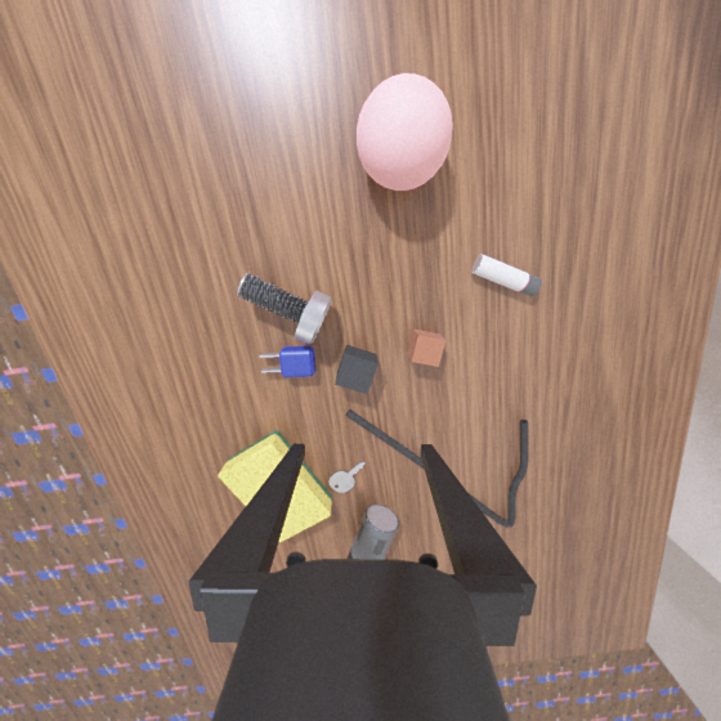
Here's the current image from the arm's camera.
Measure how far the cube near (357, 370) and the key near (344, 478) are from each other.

~11.9 cm

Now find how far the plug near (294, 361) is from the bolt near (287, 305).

~4.5 cm

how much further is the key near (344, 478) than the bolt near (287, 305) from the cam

~7.3 cm

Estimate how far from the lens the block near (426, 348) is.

~23.8 cm

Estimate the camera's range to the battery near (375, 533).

~27.9 cm

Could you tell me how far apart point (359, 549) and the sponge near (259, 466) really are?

~12.2 cm

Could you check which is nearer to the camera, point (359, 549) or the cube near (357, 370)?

the cube near (357, 370)

